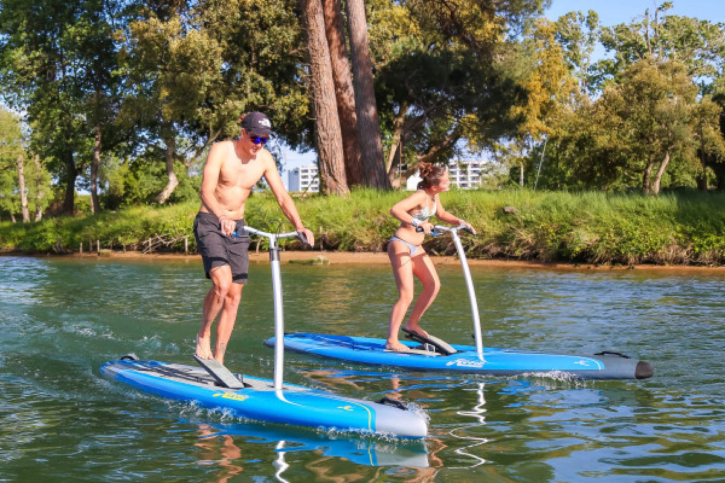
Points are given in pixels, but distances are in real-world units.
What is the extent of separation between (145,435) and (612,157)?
3211 centimetres

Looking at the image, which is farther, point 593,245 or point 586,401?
point 593,245

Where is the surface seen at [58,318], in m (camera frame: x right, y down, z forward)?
(-4.09, 1.04, 10.91)

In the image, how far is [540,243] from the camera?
19156mm

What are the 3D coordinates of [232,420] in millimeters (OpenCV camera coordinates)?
(-950, 1313, 5945)

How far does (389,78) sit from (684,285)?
18960 millimetres

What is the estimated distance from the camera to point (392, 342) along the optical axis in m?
8.23

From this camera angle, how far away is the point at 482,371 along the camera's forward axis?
7.41 meters

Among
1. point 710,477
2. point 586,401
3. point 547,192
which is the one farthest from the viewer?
point 547,192

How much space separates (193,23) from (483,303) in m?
20.6

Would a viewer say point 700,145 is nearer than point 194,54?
No

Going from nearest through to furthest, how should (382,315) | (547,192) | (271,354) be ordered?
(271,354) → (382,315) → (547,192)

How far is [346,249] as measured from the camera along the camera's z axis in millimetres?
21672

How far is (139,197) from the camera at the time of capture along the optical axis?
51625 millimetres

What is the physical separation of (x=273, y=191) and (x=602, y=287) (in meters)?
9.10

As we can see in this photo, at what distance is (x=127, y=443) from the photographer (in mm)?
5277

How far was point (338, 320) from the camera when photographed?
36.3ft

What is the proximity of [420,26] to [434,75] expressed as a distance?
248 cm

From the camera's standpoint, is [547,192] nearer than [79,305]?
No

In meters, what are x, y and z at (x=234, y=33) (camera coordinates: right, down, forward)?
(-4.74, -7.72, 30.09)

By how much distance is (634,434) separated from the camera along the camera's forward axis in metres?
5.41

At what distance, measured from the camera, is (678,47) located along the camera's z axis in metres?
61.1

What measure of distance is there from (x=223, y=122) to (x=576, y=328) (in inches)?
910
